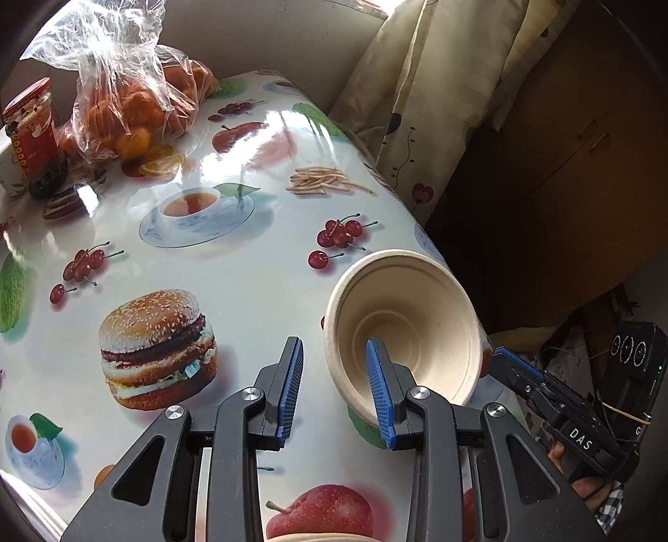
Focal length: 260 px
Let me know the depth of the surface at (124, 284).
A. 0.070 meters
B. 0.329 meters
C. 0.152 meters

C

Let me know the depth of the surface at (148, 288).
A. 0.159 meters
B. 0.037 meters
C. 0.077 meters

A

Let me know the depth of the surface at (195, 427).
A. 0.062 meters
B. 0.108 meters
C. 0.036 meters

A

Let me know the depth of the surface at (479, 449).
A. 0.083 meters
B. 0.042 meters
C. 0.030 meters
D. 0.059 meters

D

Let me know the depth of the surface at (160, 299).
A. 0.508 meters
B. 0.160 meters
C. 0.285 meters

B

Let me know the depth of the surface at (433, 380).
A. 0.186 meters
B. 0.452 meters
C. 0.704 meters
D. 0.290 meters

A

